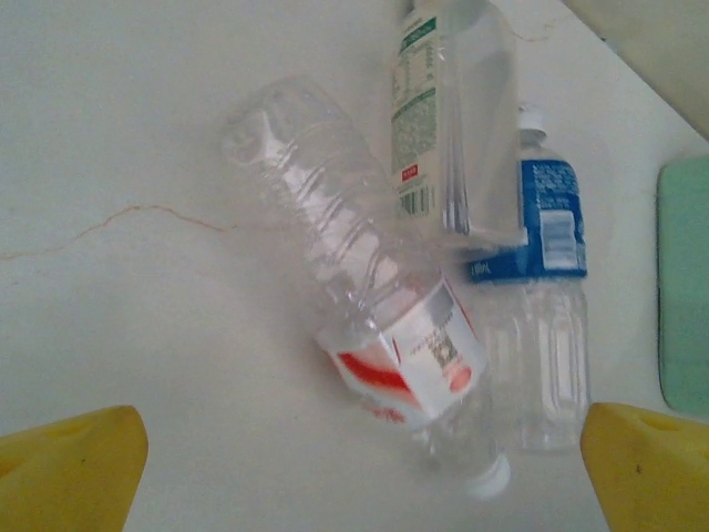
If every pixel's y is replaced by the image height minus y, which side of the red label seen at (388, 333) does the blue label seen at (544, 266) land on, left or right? right
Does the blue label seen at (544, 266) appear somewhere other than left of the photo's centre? yes
